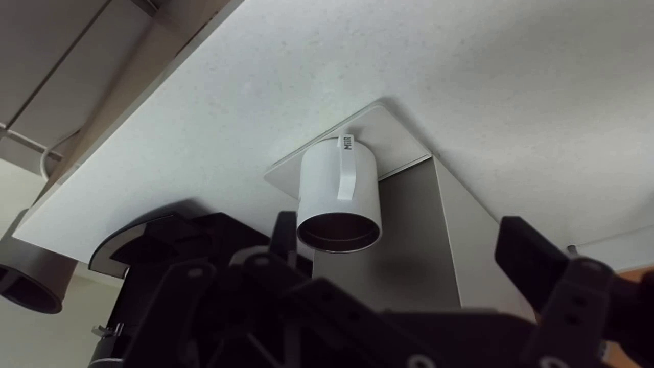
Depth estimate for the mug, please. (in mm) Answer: 364 millimetres
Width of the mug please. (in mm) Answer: 80 millimetres
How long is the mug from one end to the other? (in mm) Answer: 126 millimetres
